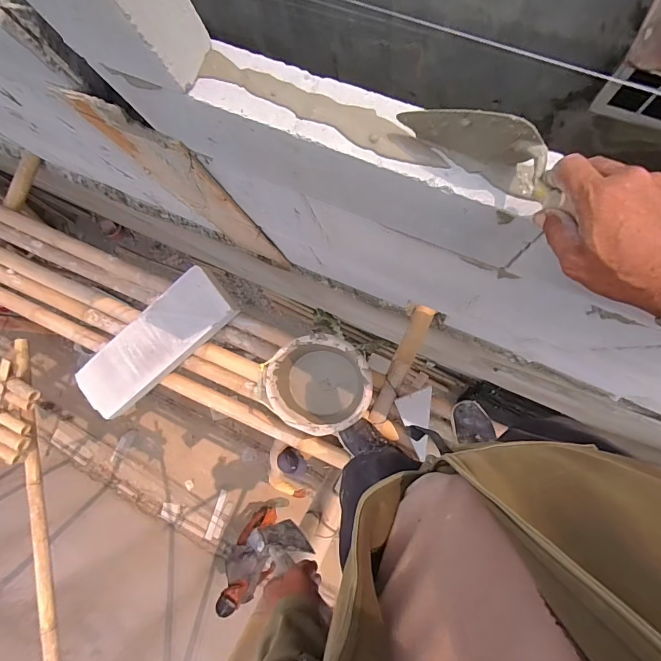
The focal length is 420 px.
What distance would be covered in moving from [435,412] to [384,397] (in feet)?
0.556

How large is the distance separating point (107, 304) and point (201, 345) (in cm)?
42.1

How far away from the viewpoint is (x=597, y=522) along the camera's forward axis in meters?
0.222

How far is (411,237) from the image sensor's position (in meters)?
0.655

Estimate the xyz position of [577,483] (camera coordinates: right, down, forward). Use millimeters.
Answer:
(156, 97, 264)

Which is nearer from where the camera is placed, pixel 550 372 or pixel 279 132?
pixel 279 132

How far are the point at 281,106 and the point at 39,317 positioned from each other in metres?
1.536

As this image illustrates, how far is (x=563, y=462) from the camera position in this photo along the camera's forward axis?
298 mm

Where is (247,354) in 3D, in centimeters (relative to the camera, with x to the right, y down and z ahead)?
(-28.7, 8.3, 143.9)

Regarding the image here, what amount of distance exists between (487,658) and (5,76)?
1102mm

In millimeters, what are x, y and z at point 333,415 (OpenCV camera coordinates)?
(9, 263, 1284)

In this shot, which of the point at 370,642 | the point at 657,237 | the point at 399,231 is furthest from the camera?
the point at 399,231

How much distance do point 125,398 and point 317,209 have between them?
1.035 metres

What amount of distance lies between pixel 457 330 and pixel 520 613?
1253 mm

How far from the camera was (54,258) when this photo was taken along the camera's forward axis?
1612mm

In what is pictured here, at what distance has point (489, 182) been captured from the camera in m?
0.437

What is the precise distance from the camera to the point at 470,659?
0.201 metres

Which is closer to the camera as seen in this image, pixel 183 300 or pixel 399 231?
pixel 399 231

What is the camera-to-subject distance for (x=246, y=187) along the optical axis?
31.16 inches

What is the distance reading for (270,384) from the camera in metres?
1.213

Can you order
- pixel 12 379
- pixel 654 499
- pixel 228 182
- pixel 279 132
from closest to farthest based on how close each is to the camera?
pixel 654 499, pixel 279 132, pixel 228 182, pixel 12 379

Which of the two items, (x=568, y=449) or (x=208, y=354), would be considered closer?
(x=568, y=449)

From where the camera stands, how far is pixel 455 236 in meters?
0.569
